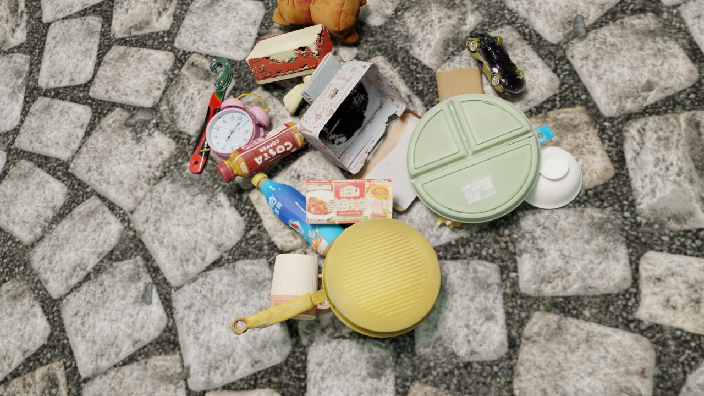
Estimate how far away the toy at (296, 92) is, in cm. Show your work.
Endpoints: (337, 55), (285, 108)
Actual span: about 15.3 cm
Span in the image = sqrt((337 - 285)^2 + (108 - 55)^2) = 74 px
Focal length: about 500 px
Distance = focal length * actual span / span in the image = 500 * 15.3 / 74 = 103.4 cm
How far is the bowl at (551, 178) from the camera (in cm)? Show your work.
Endpoints: (564, 149), (545, 209)
Actual span: about 10.9 cm
Span in the image = sqrt((564 - 545)^2 + (209 - 149)^2) = 63 px
Distance = focal length * actual span / span in the image = 500 * 10.9 / 63 = 86.5 cm
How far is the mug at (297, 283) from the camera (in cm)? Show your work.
Endpoints: (295, 253), (295, 319)
Actual span: about 11.8 cm
Span in the image = 319 - 253 = 66 px
Distance = focal length * actual span / span in the image = 500 * 11.8 / 66 = 89.4 cm
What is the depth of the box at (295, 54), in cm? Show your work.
Endpoints: (248, 67), (333, 44)
Actual span: about 17.7 cm
Span in the image = sqrt((333 - 248)^2 + (67 - 44)^2) = 88 px
Distance = focal length * actual span / span in the image = 500 * 17.7 / 88 = 100.6 cm
